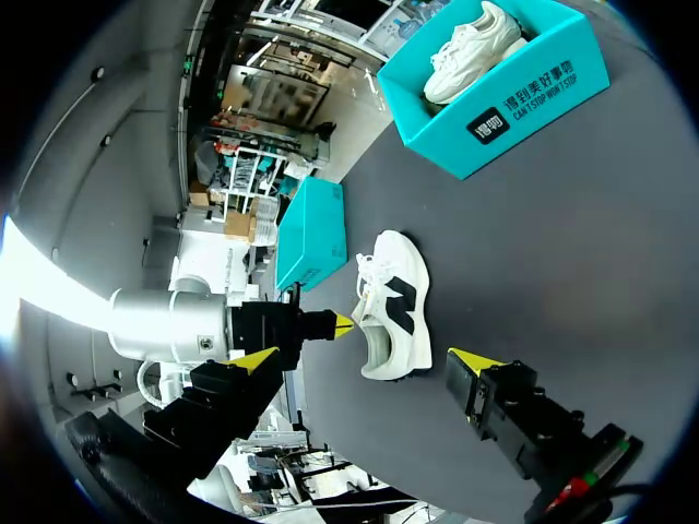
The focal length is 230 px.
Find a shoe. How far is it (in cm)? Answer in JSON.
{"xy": [389, 311], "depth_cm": 38.3}
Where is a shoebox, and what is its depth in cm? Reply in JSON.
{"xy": [508, 108], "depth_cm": 20.6}
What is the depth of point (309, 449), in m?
1.644
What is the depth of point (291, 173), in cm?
335.3
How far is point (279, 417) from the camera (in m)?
2.207
